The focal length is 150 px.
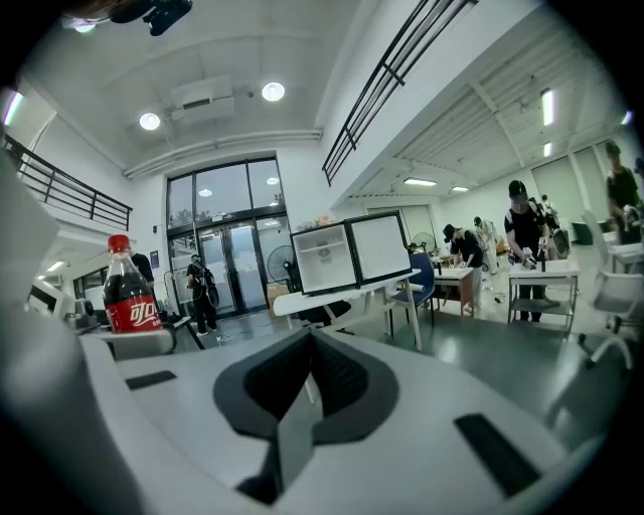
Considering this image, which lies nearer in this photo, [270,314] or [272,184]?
[270,314]

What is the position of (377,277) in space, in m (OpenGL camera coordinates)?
(0.411, -0.141, -0.996)

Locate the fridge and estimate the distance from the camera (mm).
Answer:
[325, 259], 1306 mm

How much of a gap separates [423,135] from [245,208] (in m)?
4.457

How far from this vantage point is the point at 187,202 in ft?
11.683

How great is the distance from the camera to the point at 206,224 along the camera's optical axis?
3624 mm

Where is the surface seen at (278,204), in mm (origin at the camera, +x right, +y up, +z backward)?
(-1118, 1472, -4120)

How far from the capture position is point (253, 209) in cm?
396.3

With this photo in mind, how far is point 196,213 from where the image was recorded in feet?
11.838

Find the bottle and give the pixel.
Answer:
(130, 297)

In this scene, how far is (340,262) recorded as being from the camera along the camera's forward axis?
1.288m

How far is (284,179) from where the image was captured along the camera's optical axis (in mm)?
4021

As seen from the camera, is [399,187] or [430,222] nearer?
[399,187]

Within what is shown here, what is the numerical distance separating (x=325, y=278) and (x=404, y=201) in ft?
16.051

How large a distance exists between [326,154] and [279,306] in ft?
14.916

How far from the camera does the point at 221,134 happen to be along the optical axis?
313.4cm

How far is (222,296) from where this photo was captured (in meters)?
3.647

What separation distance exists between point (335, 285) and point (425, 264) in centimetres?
113.9

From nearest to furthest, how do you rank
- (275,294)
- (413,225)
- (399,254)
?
(399,254) < (275,294) < (413,225)
